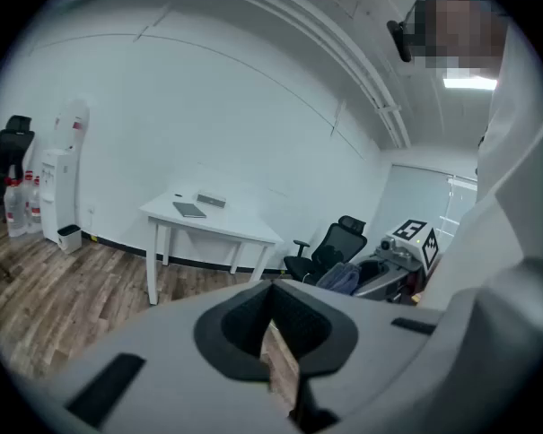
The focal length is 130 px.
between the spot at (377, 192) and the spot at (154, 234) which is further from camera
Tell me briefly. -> The spot at (377, 192), I'd say.
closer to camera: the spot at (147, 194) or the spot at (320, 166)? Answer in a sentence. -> The nearer one is the spot at (147, 194).
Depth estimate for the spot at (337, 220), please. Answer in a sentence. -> That's 6.4 feet.
